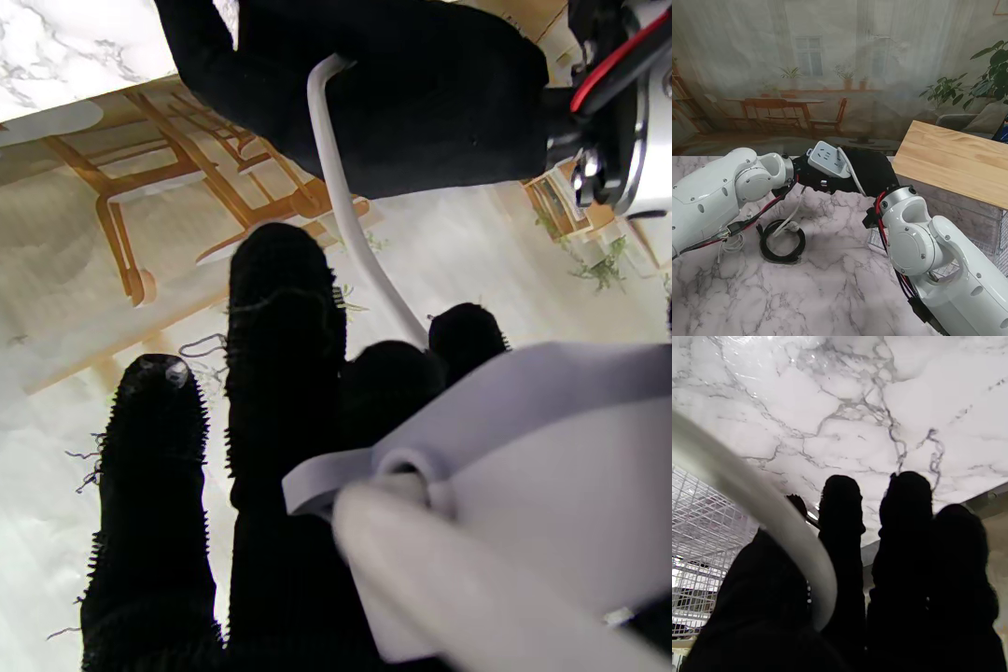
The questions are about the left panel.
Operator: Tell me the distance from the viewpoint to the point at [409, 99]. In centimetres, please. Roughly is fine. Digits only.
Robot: 18
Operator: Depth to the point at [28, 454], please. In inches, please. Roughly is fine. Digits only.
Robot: 23
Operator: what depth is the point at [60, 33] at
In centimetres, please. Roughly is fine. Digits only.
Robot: 38
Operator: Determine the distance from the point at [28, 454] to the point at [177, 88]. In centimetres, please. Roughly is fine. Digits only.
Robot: 55
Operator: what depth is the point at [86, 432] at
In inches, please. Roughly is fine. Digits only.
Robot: 23
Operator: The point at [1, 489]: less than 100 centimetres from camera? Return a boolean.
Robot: true
